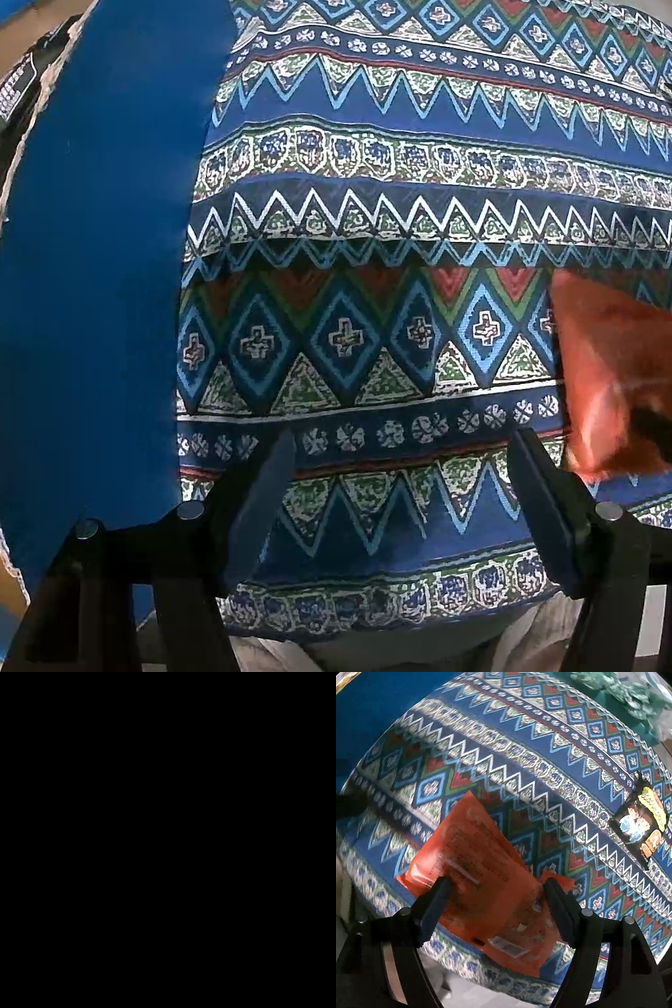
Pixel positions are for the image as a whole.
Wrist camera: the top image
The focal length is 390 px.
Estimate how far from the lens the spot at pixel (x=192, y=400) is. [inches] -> About 6.4 in
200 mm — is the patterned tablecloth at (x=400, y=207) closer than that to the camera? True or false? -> True
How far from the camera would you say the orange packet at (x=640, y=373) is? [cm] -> About 13.2 cm
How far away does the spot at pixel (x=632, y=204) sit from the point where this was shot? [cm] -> About 17.6 cm
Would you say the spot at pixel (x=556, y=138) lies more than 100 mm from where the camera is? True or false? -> True
